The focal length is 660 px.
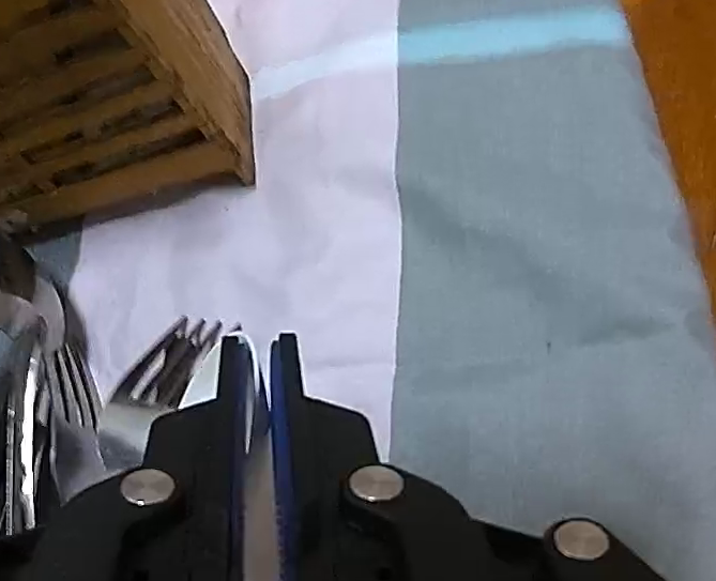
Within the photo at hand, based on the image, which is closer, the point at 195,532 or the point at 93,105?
the point at 195,532

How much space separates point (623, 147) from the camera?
0.625 feet

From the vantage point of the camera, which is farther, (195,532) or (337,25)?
(337,25)

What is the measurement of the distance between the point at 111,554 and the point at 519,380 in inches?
5.19

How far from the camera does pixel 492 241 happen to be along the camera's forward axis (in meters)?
0.195

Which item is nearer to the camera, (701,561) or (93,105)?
(701,561)

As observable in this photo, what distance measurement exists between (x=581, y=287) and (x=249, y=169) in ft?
0.392

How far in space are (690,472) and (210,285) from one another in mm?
161

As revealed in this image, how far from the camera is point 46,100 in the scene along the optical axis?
0.572 feet

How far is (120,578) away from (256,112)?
202 millimetres

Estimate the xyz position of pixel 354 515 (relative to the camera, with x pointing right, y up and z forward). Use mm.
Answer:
(0, -28, 80)

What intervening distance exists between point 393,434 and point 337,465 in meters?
0.092

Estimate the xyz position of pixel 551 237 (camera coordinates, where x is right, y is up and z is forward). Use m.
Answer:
(0.058, 0.014, 0.189)

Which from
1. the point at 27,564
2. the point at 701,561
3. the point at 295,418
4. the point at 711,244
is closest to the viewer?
the point at 27,564

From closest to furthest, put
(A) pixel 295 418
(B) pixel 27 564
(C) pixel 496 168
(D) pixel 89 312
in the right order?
(B) pixel 27 564
(A) pixel 295 418
(C) pixel 496 168
(D) pixel 89 312

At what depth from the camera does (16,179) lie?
0.207m

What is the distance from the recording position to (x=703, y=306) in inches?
6.61

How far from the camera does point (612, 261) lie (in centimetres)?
18.1

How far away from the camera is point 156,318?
0.720 feet

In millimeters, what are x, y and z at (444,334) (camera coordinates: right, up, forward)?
(25, -13, 189)

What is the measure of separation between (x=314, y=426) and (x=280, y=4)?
21.7 cm

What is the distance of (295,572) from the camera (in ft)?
0.241

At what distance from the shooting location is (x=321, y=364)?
196mm
